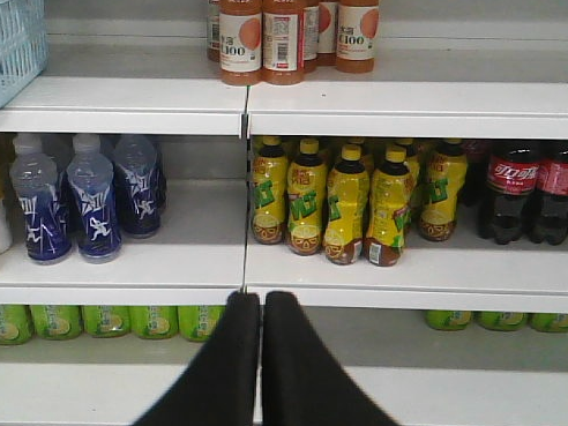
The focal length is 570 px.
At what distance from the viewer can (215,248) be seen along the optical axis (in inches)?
39.63

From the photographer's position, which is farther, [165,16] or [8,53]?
[165,16]

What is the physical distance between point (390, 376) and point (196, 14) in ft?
2.500

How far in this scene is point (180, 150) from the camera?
3.877 ft

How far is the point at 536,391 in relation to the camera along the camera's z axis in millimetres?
1081

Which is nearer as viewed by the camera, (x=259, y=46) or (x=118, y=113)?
(x=118, y=113)

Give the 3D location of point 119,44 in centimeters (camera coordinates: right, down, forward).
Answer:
(-30.5, -31.3, 104.3)

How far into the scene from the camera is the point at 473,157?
3.382 feet

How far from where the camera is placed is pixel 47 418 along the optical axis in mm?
993

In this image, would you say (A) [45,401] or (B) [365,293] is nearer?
(B) [365,293]

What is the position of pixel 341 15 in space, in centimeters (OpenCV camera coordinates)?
(9.0, -31.2, 89.8)

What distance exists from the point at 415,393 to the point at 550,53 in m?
0.660

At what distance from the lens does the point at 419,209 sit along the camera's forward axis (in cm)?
104.4

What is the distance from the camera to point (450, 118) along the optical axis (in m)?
0.768

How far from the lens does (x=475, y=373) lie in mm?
1112

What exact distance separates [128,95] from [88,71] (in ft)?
0.474

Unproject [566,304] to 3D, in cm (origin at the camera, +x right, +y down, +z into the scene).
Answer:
(44.1, 14.2, 92.7)

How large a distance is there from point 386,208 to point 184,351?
509 mm

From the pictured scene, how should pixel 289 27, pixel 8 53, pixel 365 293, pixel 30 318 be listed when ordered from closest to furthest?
pixel 8 53 < pixel 289 27 < pixel 365 293 < pixel 30 318

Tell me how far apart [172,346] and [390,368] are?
427 mm

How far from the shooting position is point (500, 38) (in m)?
1.060

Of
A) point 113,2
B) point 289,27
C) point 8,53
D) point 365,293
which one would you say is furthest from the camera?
point 113,2

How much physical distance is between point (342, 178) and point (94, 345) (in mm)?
617
